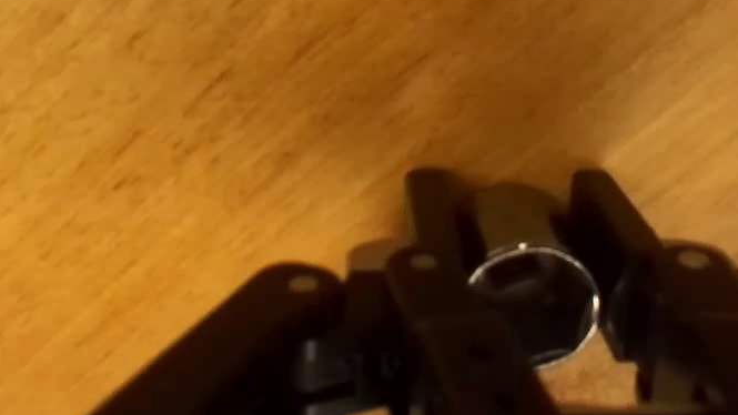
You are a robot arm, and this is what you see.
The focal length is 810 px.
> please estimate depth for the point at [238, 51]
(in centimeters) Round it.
16
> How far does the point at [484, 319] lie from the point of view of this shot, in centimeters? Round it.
11
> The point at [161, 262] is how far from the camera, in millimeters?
177
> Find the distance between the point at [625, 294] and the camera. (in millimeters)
141
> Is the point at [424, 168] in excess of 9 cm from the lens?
Yes.
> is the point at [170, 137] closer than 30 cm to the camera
Yes.
